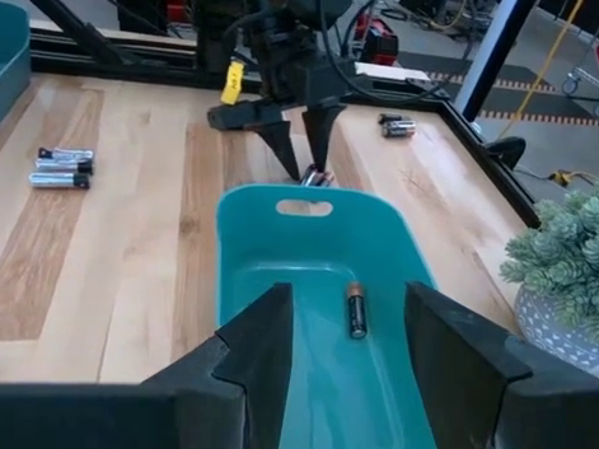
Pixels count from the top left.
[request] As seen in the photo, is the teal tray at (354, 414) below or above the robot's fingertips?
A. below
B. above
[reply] A.
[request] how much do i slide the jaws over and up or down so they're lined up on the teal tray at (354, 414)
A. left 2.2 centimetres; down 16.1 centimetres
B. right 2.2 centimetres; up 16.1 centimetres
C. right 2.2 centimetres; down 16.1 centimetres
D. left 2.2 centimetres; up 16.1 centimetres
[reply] C.
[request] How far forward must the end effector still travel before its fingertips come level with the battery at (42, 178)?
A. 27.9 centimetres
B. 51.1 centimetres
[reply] A.
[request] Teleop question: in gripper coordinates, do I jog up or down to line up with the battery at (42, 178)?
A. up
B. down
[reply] B.
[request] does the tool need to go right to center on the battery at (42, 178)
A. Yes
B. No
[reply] B.
